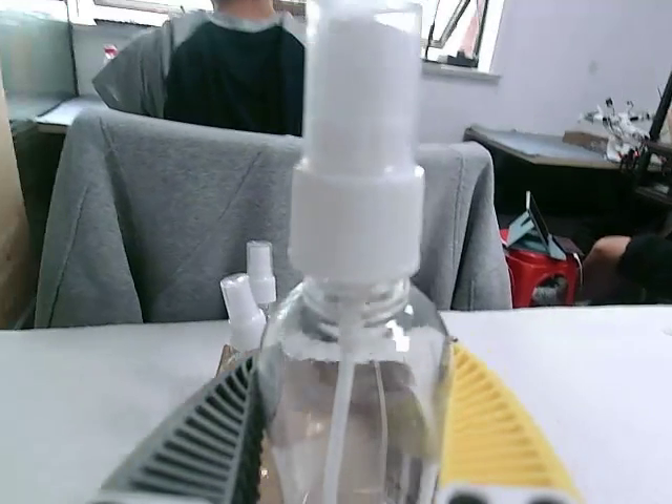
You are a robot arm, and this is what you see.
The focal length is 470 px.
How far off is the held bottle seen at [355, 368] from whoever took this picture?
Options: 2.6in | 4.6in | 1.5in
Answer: 4.6in
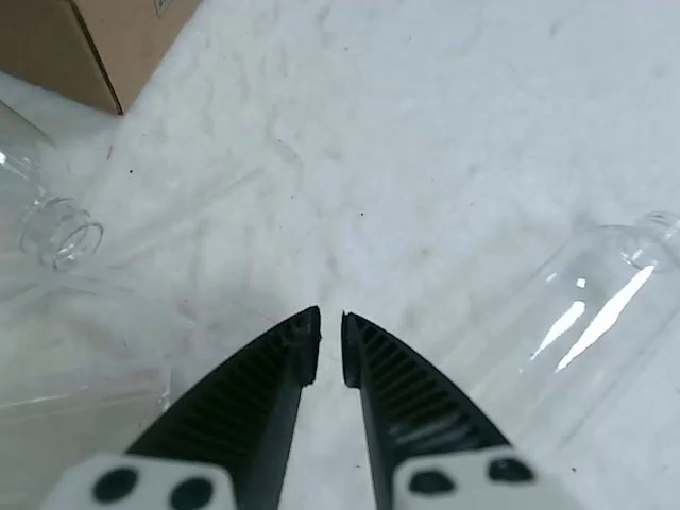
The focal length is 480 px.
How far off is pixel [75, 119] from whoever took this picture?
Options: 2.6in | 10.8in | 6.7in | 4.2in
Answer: 6.7in
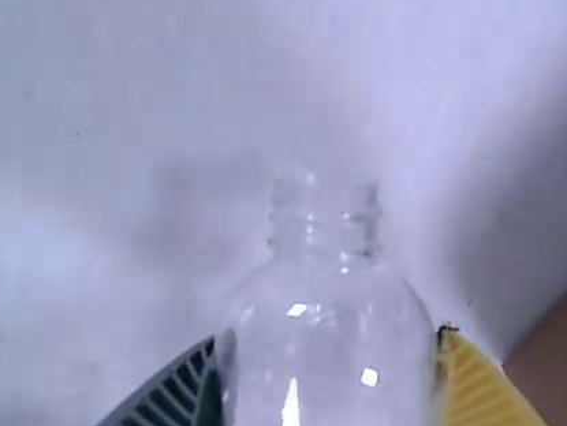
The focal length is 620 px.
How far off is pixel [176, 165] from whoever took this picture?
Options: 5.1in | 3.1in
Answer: 5.1in
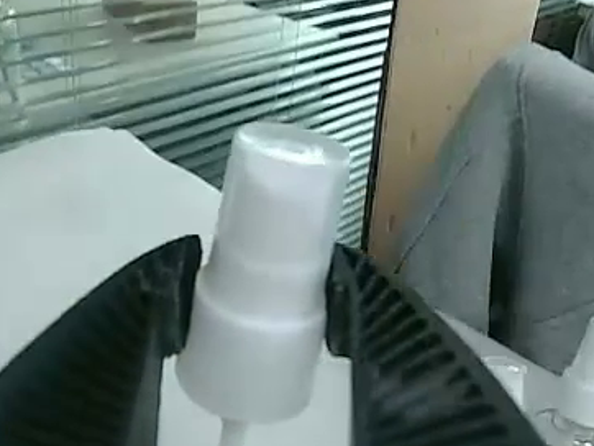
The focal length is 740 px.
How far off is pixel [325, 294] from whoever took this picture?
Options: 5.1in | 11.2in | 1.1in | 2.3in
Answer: 5.1in
